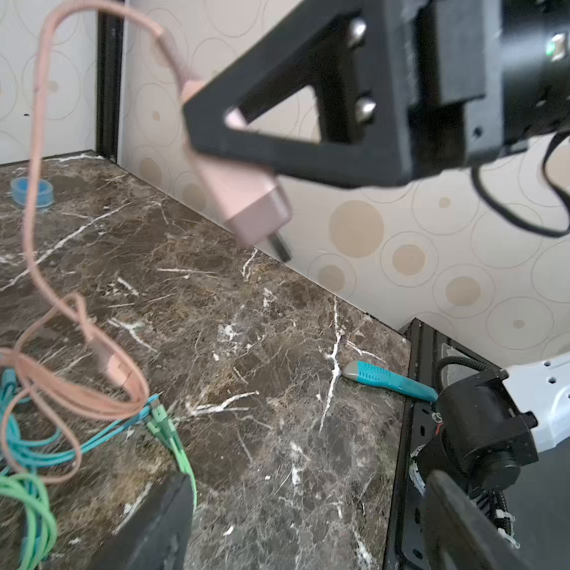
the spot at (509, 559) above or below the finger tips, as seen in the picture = below
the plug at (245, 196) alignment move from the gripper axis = left by 0.9 in, up by 2.5 in
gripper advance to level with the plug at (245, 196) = 2.8 in
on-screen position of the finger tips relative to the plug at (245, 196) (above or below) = below
